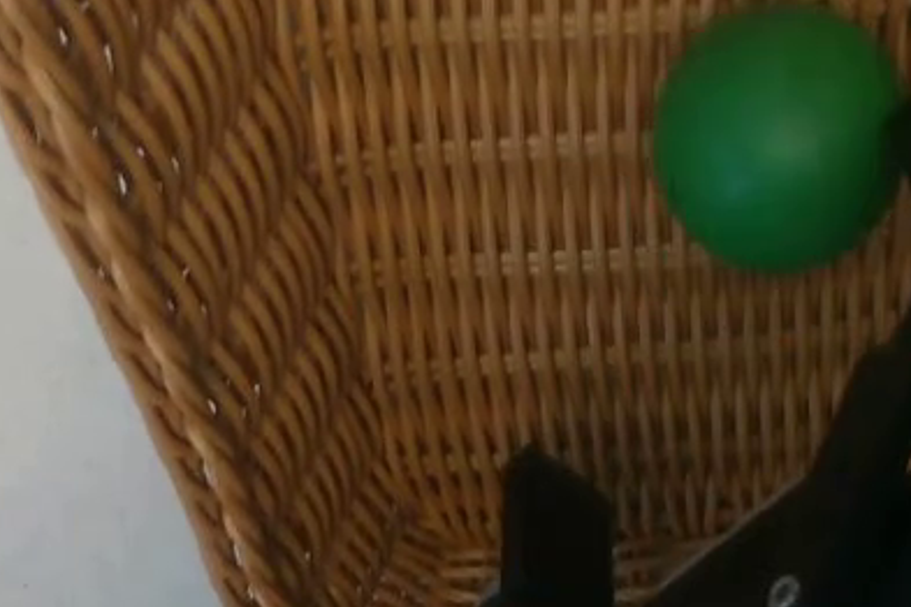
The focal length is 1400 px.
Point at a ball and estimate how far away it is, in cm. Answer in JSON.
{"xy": [775, 170], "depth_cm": 24.6}
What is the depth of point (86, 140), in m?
0.22
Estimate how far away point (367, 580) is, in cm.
33.9
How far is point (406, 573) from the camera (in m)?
0.35
